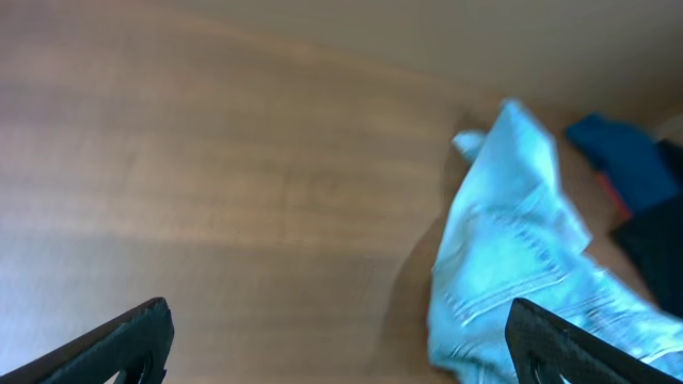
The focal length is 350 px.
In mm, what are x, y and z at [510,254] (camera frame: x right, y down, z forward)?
(181, 66, 369)

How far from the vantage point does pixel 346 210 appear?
42.4 centimetres

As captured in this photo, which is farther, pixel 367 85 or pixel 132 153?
pixel 367 85

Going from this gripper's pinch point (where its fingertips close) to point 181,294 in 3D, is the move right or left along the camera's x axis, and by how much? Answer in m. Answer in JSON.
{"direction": "left", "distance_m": 0.143}

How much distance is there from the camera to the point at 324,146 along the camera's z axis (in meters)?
0.472

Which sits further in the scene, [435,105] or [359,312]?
[435,105]

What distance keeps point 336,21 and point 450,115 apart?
0.252 m

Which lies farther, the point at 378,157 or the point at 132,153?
the point at 378,157

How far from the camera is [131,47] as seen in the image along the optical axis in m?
0.456

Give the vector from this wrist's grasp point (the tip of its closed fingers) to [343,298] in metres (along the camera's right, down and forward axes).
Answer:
(0.003, 0.076, 0.266)

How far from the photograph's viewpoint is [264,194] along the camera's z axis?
39.8cm

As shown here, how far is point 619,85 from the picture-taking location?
73.0cm

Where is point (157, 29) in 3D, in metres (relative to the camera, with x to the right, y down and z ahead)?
(-0.262, -0.234, 0.489)

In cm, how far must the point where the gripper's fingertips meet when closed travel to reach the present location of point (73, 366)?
5.8

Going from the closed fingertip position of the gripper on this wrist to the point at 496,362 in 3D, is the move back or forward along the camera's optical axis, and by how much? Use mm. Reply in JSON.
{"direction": "forward", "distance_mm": 193}

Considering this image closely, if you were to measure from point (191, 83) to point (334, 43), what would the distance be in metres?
0.259

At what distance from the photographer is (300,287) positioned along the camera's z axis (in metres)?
0.352

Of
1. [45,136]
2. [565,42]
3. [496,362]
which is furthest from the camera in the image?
[565,42]

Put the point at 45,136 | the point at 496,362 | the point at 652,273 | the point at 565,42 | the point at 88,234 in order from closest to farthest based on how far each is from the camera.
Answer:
the point at 496,362
the point at 88,234
the point at 45,136
the point at 652,273
the point at 565,42

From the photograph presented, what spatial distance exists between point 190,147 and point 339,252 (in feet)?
0.689

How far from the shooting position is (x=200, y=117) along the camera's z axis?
42.9 centimetres

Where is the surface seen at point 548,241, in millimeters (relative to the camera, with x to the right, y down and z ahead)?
(228, 53, 378)

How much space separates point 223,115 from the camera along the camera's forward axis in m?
0.442

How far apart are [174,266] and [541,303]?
0.356 m

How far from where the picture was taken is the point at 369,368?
1.084ft

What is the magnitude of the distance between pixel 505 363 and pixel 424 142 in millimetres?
345

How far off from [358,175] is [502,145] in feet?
0.743
